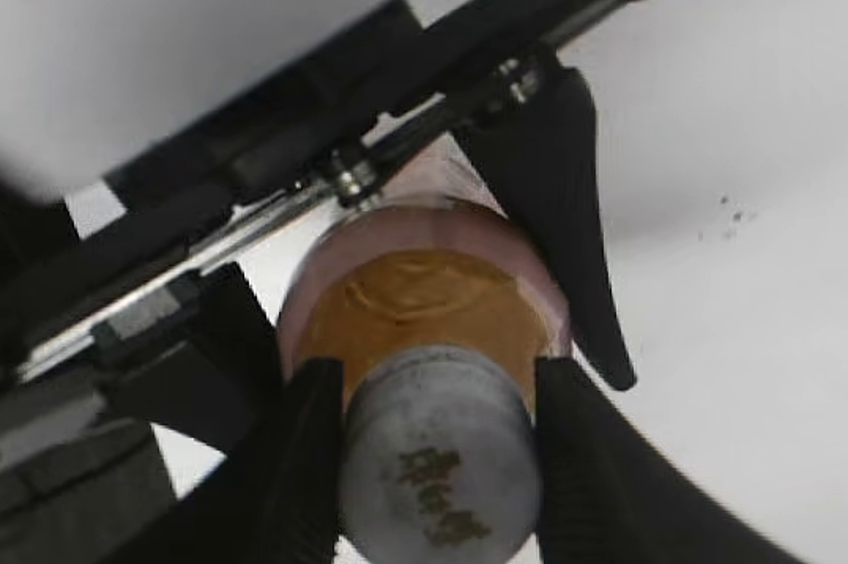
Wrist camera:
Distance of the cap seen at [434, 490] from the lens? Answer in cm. 9.8 cm
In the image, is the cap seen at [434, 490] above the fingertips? no
